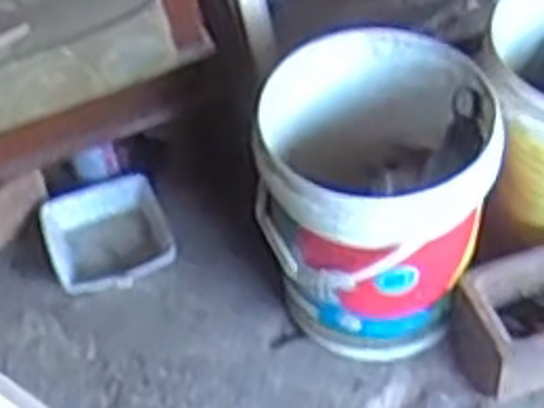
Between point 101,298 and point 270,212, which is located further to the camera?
point 101,298

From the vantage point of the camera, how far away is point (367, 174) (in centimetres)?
166.7

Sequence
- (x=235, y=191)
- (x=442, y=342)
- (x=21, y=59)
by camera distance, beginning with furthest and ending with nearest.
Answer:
(x=235, y=191) → (x=442, y=342) → (x=21, y=59)

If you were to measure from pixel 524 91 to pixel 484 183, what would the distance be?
0.436 feet

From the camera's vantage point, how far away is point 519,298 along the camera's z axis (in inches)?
63.55

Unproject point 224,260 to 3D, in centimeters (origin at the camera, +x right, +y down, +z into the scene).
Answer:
(-7.4, 8.9, 185.8)

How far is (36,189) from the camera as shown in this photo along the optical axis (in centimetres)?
177.3

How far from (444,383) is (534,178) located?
0.31 m

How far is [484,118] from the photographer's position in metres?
1.52

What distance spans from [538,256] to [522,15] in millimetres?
345

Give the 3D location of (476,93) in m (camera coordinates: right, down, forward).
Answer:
(0.264, -0.144, 1.521)

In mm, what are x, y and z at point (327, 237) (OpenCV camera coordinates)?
(67, 41, 1429)

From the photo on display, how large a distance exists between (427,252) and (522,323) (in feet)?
0.76

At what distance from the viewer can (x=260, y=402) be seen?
1635 mm

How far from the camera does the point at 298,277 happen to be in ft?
5.12

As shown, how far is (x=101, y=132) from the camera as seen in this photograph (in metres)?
1.70

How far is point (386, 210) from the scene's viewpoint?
1408 millimetres

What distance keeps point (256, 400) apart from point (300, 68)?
465 mm

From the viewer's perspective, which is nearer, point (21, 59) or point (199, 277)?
point (21, 59)

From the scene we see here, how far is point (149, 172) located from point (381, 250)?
48.7 cm

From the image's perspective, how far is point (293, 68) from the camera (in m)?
1.54

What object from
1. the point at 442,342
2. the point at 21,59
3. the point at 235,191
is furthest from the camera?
the point at 235,191

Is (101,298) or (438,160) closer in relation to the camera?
(438,160)
